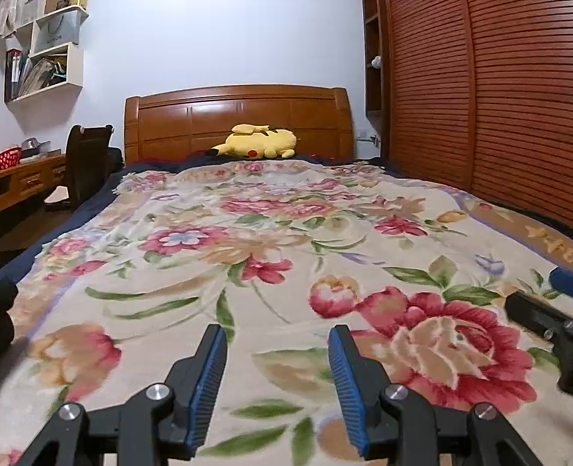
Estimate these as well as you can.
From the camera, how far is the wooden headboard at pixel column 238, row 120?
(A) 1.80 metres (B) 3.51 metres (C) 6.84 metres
A
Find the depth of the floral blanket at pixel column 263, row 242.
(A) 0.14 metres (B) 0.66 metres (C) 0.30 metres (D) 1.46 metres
B
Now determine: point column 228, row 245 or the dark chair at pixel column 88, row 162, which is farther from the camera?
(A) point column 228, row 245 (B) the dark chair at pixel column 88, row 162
B
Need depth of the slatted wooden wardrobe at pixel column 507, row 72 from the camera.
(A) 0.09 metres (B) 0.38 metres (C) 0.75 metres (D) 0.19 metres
C
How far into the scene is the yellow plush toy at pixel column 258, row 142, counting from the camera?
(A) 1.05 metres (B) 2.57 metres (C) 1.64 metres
C
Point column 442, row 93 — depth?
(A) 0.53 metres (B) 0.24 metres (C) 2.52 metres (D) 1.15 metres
D
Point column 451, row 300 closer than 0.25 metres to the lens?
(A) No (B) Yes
A
